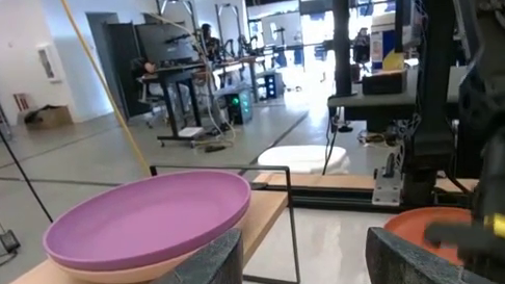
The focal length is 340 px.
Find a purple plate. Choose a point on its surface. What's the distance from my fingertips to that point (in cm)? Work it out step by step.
Where the fingertips would meet: at (308, 248), depth ≈ 11.0 cm
Purple plate: at (151, 218), depth ≈ 35.8 cm
Forward = object depth − fingertip depth = 35.8 − 11.0 = 24.8 cm
Right of the fingertips ≈ -14.4 cm
Down from the fingertips ≈ 1.2 cm
Total distance = √(forward² + right² + down²) = √(24.8² + (-14.4)² + 1.2²) = 28.7 cm
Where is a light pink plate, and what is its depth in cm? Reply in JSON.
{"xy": [140, 272], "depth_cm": 25.7}
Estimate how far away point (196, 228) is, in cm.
33.3
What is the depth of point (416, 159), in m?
0.58
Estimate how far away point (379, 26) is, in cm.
104.7
